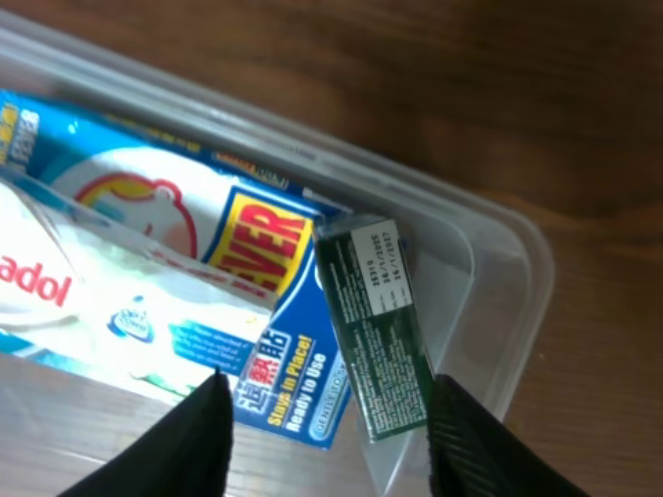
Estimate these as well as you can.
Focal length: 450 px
Input: How far left/right, up/down and in/out from the fingertips is the container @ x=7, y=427 in centimeters? A rough figure will do.
Output: left 16, then down 10, then forward 9
